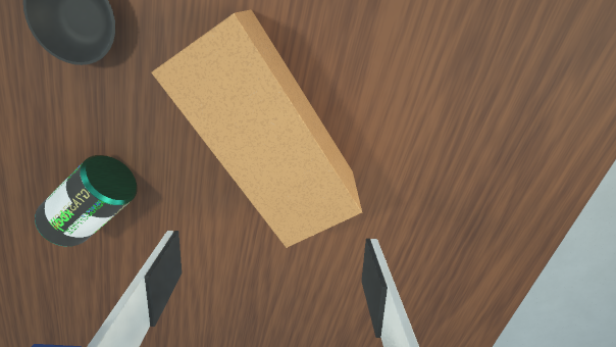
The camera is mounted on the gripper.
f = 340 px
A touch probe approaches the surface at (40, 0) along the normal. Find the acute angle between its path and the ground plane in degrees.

37

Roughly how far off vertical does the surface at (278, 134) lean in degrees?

90

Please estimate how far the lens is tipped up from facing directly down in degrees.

28

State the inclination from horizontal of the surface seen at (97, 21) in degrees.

0

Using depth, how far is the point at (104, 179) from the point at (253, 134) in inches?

8.4

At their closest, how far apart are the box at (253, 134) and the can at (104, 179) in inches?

6.0

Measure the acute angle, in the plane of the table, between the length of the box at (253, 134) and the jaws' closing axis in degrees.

56

